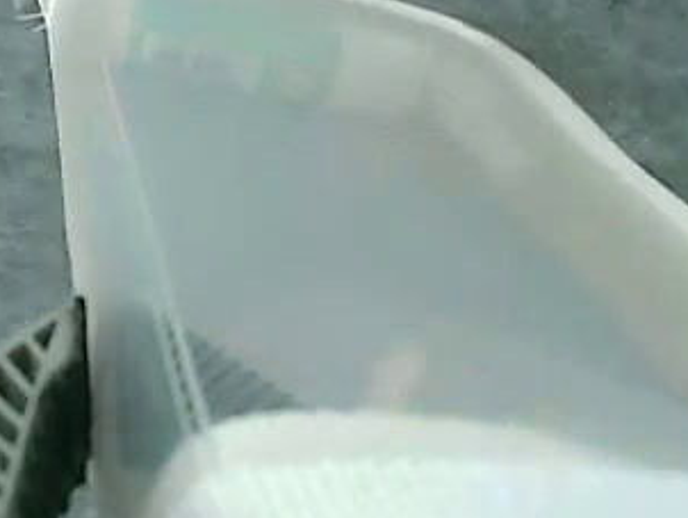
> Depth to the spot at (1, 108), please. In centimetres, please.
Approx. 25.7 centimetres
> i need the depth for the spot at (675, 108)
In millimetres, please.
Approx. 318 millimetres
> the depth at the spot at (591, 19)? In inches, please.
Approx. 12.1 inches
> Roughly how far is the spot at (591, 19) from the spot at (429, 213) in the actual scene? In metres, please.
Approx. 0.080 metres
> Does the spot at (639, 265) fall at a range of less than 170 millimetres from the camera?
No
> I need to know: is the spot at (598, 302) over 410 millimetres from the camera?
No
